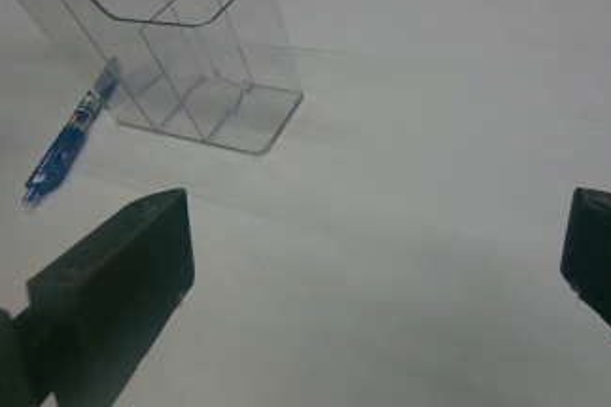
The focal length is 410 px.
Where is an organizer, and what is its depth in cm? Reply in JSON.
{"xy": [201, 52], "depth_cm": 19.1}
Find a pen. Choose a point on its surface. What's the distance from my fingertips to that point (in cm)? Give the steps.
Where the fingertips would meet: pixel (370, 203), depth ≈ 11.2 cm
Pen: pixel (50, 173), depth ≈ 25.7 cm
Forward = object depth − fingertip depth = 25.7 − 11.2 = 14.5 cm
Right of the fingertips ≈ -19.0 cm
Down from the fingertips ≈ -1.0 cm
Distance = √(forward² + right² + down²) = √(14.5² + (-19.0)² + (-1.0)²) = 23.9 cm
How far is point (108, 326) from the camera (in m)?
0.063
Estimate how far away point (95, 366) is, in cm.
6.0
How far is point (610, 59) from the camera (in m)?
0.246
